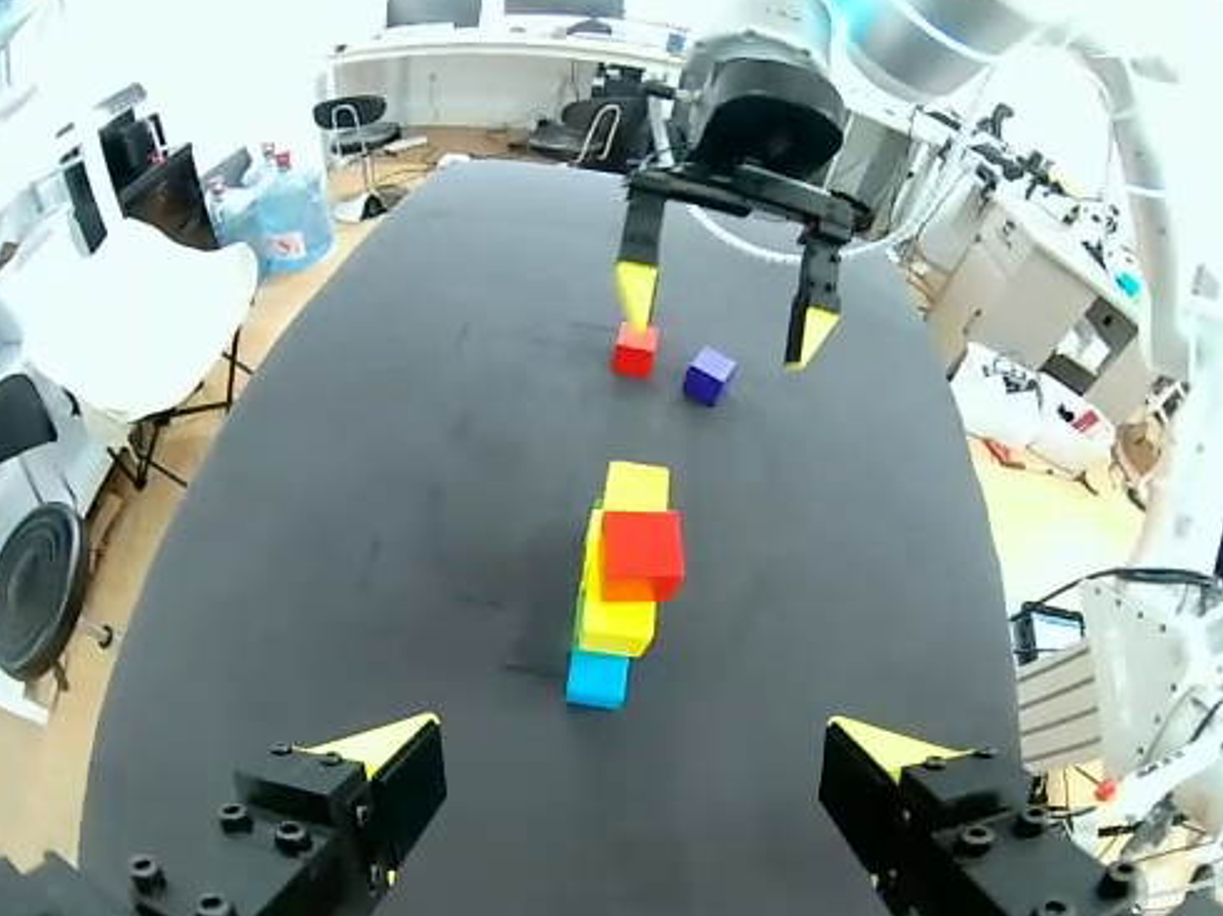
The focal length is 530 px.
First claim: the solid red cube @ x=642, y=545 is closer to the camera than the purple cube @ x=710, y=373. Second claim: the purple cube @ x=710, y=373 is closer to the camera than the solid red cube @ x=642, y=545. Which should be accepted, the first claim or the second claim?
The first claim.
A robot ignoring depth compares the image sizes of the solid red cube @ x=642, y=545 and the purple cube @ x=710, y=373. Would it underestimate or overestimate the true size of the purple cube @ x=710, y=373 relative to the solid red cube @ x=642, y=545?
Underestimate.
